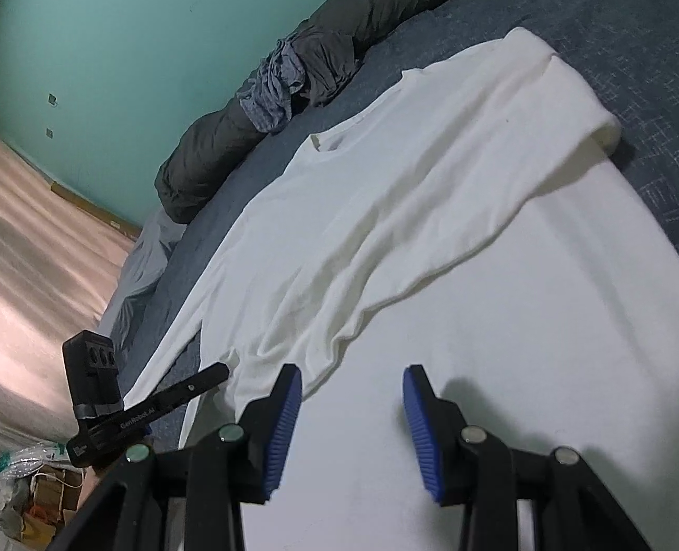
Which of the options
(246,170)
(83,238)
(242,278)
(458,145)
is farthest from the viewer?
(83,238)

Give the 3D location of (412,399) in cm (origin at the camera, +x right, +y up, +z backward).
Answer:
(2.4, -4.2, -10.0)

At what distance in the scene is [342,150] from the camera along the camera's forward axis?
376mm

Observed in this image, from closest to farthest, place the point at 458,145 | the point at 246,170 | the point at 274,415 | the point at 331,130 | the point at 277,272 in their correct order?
the point at 274,415 → the point at 458,145 → the point at 277,272 → the point at 331,130 → the point at 246,170

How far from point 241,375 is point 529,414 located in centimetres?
23.2

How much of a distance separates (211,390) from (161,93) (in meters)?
1.37

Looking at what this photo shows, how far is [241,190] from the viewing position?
0.76 m

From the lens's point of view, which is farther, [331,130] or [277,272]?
[331,130]

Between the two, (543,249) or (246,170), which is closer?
(543,249)

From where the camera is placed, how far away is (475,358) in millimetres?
130

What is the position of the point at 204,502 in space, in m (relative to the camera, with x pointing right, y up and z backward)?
(-0.029, -0.047, -0.051)

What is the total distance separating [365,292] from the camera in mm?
203

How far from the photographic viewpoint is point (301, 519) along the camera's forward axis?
0.481 ft

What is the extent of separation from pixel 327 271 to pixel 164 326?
1.938 ft

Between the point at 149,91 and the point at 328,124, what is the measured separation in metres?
1.14

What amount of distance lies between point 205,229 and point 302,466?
825mm

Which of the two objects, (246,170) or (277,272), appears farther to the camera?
(246,170)

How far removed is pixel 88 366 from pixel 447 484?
0.26m

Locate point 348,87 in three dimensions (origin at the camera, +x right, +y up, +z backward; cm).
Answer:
(1.4, 39.9, -59.8)

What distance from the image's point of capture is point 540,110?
5.95 inches

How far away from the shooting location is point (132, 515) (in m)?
0.04

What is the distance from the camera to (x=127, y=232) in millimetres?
1801

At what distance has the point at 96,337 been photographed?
0.21m
